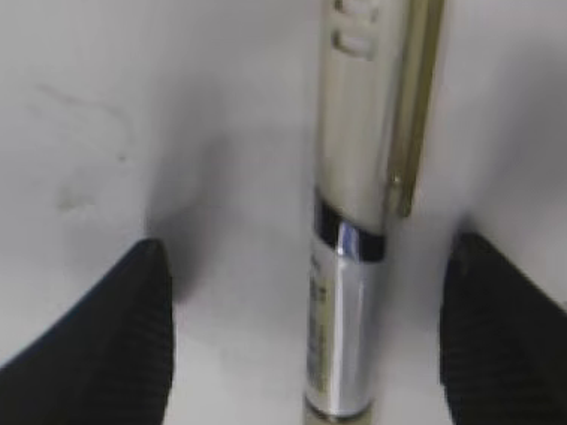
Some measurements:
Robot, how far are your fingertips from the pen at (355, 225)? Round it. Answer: about 2 cm
